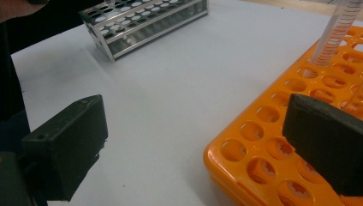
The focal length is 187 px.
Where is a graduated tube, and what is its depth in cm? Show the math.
Location: (334, 34)
Edge pixels: (326, 25), (344, 36)
Size in the image = sqrt((344 - 326)**2 + (36 - 25)**2) = 21 px
Real size ~ 1.7 cm
Distance from the camera = focal length * real size / size in the image = 187 * 1.7 / 21 = 15.1 cm
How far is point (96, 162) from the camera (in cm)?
20.6
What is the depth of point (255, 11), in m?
0.395
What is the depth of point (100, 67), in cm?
34.4
